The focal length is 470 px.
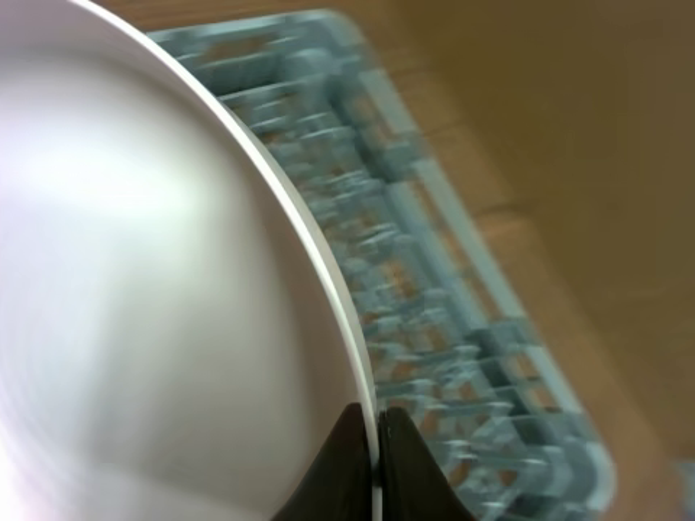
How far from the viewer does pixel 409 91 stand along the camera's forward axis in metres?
0.568

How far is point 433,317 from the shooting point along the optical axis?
453 mm

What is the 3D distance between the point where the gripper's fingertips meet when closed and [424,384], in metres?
0.352

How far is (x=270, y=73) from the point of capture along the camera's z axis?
441 millimetres

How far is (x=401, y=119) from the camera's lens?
1.358ft

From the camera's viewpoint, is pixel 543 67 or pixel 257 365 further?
pixel 543 67

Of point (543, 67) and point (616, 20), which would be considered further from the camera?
point (543, 67)

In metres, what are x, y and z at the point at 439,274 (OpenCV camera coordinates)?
(0.086, 0.013, 0.436)

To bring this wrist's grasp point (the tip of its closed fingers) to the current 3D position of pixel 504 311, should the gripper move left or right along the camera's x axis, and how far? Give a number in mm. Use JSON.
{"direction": "right", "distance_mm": 130}

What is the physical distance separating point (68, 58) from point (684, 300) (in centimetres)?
54.7

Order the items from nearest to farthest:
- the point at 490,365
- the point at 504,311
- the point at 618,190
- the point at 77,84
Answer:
the point at 77,84
the point at 504,311
the point at 490,365
the point at 618,190

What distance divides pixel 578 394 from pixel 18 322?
54.7 centimetres

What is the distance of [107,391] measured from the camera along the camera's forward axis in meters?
0.116

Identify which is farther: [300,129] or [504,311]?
[300,129]

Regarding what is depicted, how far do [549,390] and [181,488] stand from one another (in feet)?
1.158

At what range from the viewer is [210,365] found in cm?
11.2

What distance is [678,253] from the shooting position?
1.472ft

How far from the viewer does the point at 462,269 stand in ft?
1.367

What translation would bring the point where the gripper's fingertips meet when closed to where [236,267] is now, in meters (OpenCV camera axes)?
(-0.030, -0.033, 0.014)

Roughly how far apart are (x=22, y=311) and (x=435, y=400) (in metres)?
0.370

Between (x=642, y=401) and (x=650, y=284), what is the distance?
0.157 m

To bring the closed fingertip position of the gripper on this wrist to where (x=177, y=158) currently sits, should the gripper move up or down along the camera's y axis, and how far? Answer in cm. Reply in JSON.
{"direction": "up", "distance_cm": 5.7}

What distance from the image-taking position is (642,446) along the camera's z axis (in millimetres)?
532

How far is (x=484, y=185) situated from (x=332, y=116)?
8.49 inches

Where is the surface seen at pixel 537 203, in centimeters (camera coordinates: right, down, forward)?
(22.9, -6.9, 55.2)

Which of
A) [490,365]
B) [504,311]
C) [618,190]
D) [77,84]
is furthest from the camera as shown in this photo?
[618,190]

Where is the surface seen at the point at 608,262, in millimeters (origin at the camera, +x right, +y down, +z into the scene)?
(294, 2, 510)
